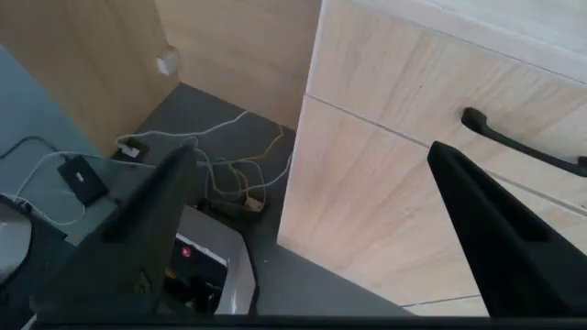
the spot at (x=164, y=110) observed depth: 131.8 centimetres.
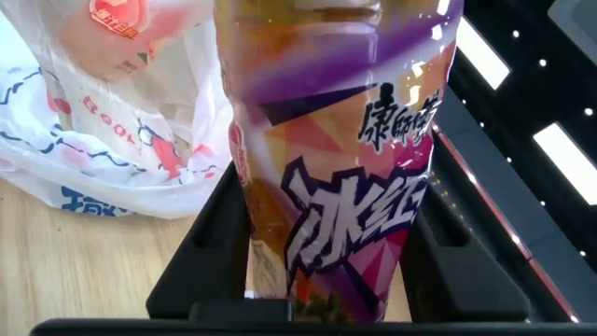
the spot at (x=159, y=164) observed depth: 30.2 centimetres.
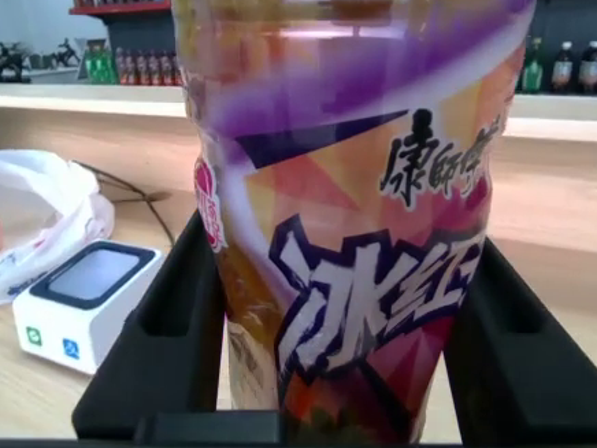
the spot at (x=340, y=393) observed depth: 8.4 centimetres.
